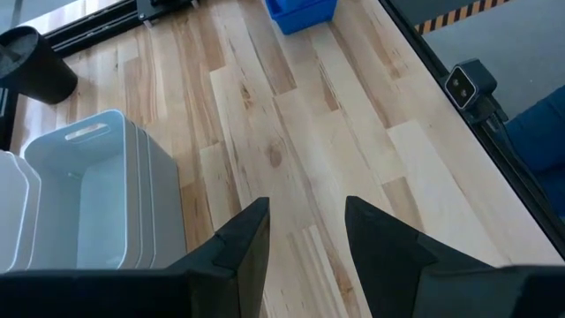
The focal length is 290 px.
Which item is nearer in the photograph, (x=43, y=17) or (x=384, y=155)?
(x=384, y=155)

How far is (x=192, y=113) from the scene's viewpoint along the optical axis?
47.2 centimetres

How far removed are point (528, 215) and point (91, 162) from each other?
0.56 meters

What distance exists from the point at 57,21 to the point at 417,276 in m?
0.88

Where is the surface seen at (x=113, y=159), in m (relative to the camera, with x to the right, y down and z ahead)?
(-0.247, -0.003, 0.409)

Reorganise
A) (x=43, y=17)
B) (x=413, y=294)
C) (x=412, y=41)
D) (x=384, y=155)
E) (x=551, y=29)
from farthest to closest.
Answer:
1. (x=551, y=29)
2. (x=43, y=17)
3. (x=412, y=41)
4. (x=384, y=155)
5. (x=413, y=294)

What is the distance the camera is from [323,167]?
387 mm

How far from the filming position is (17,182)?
364 mm

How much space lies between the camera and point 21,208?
14.13 inches

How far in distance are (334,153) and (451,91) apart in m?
0.17

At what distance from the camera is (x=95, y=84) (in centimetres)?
55.0

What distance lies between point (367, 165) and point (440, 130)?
0.347 feet

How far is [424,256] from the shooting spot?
0.204 feet

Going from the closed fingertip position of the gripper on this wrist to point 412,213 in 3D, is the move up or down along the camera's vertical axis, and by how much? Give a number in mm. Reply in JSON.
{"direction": "down", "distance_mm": 43}

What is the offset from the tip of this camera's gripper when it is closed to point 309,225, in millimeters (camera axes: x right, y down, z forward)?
(21, 62, 250)

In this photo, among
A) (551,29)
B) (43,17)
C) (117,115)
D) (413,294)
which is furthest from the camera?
(551,29)

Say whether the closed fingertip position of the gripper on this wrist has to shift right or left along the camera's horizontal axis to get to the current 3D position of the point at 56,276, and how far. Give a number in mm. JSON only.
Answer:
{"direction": "left", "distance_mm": 38}

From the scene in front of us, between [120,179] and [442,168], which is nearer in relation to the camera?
[442,168]

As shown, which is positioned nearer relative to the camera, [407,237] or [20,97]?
[407,237]

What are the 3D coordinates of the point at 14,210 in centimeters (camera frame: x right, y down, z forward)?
(-33.4, 6.1, 35.0)

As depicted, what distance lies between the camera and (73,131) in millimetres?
349

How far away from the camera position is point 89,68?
0.57 m

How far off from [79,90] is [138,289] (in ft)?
2.18

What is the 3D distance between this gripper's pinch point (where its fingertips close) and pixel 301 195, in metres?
0.27

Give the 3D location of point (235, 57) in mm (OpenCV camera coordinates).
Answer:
(-87, -182, 502)

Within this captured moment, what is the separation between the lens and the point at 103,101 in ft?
1.73

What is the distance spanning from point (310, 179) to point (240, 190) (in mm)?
98
